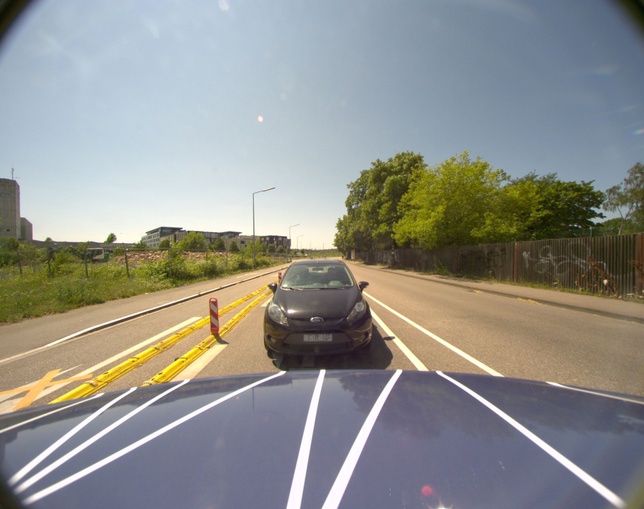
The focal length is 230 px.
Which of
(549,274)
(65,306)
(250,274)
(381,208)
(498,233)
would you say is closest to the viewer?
(65,306)

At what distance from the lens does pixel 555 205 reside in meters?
46.6

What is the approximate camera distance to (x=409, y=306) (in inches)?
288

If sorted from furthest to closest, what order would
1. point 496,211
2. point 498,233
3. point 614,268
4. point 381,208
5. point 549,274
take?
point 381,208 → point 496,211 → point 498,233 → point 549,274 → point 614,268

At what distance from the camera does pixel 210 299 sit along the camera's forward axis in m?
9.26

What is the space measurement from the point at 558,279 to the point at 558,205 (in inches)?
2027

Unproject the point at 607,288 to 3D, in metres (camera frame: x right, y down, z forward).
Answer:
(9.46, 1.06, 7.52)

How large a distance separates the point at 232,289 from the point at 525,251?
564 inches

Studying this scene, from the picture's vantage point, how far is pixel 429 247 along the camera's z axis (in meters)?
17.5

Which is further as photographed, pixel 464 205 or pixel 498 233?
pixel 464 205

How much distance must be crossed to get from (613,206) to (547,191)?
627 inches

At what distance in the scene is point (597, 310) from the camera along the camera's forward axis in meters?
6.49

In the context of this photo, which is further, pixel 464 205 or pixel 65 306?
pixel 464 205

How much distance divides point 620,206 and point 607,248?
67.9 meters

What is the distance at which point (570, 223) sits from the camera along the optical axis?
141ft

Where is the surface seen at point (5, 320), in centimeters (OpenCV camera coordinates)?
(-764, 154, 544)

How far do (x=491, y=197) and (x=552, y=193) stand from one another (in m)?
47.0

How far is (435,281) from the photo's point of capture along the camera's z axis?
1367cm

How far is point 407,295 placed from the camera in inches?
369

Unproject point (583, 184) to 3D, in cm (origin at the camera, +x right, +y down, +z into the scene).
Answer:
(5097, -1414, 4439)

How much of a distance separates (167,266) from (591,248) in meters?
18.1

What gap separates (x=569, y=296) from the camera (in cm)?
831

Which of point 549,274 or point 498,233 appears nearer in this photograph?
point 549,274
